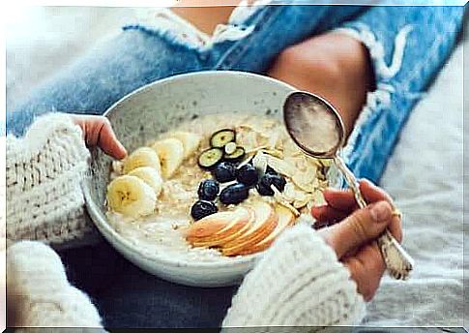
depth at the apple slice at pixel column 227, row 232 = 41.6 inches
the apple slice at pixel column 227, row 232 ↔ the silver spoon at pixel column 328, row 145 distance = 4.1 inches
depth to the point at column 37, row 207 = 42.3 inches
estimated depth of the silver spoon at pixel column 328, row 145 = 42.3 inches
the point at column 245, row 244 / the point at column 23, row 112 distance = 8.1 inches
the point at column 245, row 244 camera distance = 41.5 inches
the point at column 317, row 226 depth from viewpoint = 41.6 inches
3D dist the point at column 317, row 226 to the point at column 37, row 207 = 8.5 inches
